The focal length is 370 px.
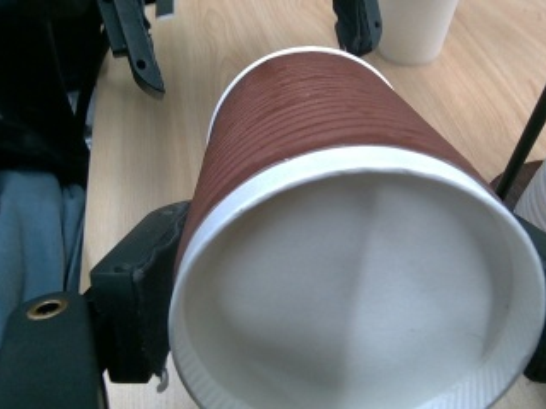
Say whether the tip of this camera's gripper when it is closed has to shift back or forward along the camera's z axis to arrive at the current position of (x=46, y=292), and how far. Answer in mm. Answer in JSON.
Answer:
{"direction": "forward", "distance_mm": 102}

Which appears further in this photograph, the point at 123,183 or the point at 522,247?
the point at 123,183

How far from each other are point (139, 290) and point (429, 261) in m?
0.05

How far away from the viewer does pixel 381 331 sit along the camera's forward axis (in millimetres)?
72

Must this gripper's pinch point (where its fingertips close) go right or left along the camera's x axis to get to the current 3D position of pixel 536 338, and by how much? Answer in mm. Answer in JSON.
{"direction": "right", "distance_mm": 33}

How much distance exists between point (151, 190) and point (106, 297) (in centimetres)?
22.0

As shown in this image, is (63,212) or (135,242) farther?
(63,212)

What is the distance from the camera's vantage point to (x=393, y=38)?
293 mm

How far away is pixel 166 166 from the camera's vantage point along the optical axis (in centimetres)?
28.8

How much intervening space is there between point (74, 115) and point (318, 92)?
342 mm

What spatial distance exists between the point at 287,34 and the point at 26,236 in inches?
10.97

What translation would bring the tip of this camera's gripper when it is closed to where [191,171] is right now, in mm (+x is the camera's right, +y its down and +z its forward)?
(-76, -31, 168)

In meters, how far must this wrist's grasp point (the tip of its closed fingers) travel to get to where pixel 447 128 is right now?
0.20

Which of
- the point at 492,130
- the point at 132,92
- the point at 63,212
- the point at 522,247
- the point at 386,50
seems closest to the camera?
the point at 522,247

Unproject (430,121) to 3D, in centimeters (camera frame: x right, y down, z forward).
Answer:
(11.7, -6.2, 26.8)

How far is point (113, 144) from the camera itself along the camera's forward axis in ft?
1.02

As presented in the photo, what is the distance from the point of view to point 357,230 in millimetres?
62

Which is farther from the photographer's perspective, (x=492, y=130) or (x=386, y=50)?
(x=386, y=50)

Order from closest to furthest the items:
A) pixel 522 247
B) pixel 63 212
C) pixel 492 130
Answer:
pixel 522 247
pixel 492 130
pixel 63 212

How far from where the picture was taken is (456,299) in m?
0.07

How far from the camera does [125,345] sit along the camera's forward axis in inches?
2.74

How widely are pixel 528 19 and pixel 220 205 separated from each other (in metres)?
0.39

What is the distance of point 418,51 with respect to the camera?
0.29m

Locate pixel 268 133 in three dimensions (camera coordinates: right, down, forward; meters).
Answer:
(-0.001, -0.013, 0.067)

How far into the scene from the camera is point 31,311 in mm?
63

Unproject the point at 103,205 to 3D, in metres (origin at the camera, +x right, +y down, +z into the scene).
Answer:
(-0.123, 0.001, 0.276)

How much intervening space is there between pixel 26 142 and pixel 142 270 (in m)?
0.30
